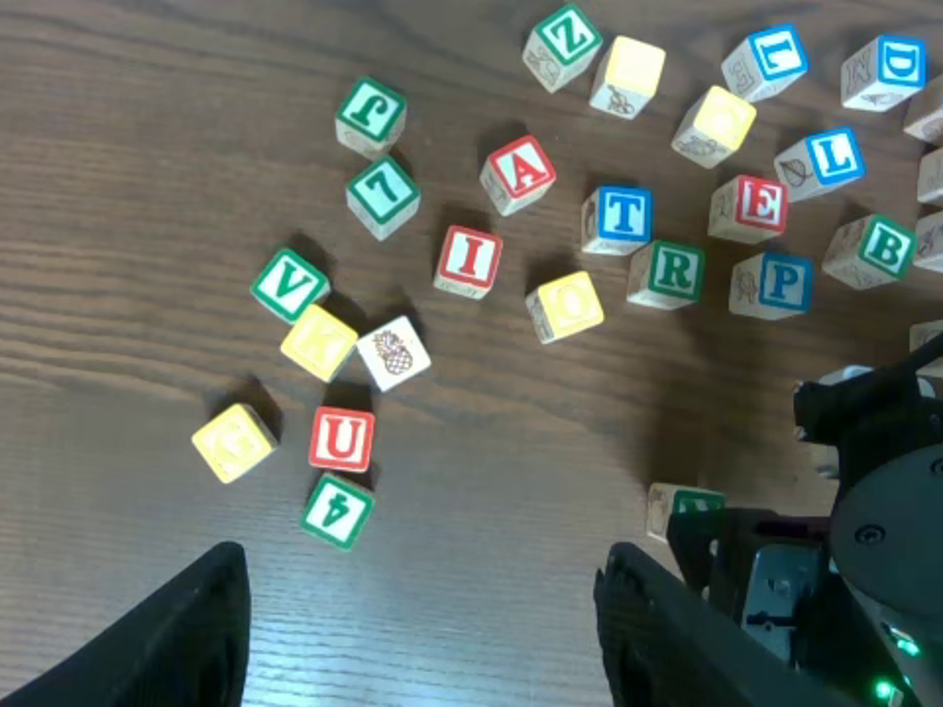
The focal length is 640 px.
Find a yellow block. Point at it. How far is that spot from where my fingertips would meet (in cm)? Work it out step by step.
Where the fingertips would meet: at (412, 580), depth ~ 9.5 cm
Yellow block: at (321, 340), depth ~ 33.2 cm
Ahead = object depth - fingertip depth = 33.2 - 9.5 = 23.7 cm
Right of the fingertips ~ -5.0 cm
Down from the fingertips ~ -4.1 cm
Distance = sqrt(ahead**2 + right**2 + down**2) = sqrt(23.7**2 + (-5.0)**2 + (-4.1)**2) = 24.6 cm
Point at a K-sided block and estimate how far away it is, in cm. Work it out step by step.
Location: (753, 199)
Edge pixels: (742, 242), (755, 176)
Apparent size = sqrt((755 - 742)**2 + (242 - 176)**2) = 67 px
Real size ~ 3.8 cm
Distance from the camera = focal length * real size / apparent size = 640 * 3.8 / 67 = 36.3 cm
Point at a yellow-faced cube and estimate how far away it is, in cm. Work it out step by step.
Location: (232, 440)
Edge pixels: (207, 463), (260, 422)
Apparent size = sqrt((260 - 207)**2 + (463 - 422)**2) = 67 px
Real size ~ 3.3 cm
Distance from the camera = focal length * real size / apparent size = 640 * 3.3 / 67 = 31.5 cm
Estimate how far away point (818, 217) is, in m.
0.394
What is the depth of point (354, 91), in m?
0.348
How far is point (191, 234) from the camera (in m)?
0.363
